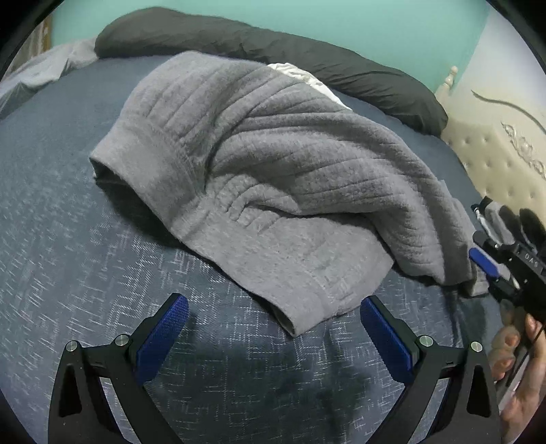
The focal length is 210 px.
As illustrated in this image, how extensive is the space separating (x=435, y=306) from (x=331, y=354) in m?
0.185

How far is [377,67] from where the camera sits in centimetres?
67.8

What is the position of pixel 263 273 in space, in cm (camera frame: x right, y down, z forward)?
(-0.8, 3.1, 15.8)

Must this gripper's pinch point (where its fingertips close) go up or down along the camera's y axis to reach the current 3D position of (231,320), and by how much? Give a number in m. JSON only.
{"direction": "down", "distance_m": 0.029}

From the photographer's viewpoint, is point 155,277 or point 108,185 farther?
point 108,185

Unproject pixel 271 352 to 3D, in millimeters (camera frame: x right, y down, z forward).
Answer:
(-2, 87, 135)

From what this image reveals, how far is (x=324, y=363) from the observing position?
0.140m

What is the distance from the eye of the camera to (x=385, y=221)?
7.95 inches

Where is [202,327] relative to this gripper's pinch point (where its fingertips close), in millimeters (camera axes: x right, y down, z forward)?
(-50, 31, 1)

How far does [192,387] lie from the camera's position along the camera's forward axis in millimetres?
103

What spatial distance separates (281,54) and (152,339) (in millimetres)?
900

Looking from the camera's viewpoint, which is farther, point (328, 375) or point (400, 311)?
point (400, 311)

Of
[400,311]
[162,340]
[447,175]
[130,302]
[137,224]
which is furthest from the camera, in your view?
[447,175]

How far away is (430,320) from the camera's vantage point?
195mm

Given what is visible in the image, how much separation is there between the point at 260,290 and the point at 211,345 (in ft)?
0.176

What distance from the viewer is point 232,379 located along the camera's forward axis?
11.5 cm

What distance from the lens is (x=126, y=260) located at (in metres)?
0.135

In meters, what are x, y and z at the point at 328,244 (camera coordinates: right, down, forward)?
(0.051, 0.011, 0.196)

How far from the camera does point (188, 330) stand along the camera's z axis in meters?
0.127

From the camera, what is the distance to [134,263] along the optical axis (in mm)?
137

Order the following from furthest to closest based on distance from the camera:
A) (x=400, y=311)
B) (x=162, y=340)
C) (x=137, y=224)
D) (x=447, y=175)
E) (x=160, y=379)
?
(x=447, y=175) > (x=400, y=311) > (x=137, y=224) > (x=160, y=379) > (x=162, y=340)

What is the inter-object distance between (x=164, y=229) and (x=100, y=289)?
0.076 meters

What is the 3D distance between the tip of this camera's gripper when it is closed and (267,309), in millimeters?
35

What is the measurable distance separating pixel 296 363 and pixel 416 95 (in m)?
1.174

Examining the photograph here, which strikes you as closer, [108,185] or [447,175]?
[108,185]

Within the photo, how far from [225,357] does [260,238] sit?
0.100 metres

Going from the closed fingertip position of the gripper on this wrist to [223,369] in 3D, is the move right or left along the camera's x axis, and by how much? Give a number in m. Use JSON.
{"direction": "left", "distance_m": 0.034}
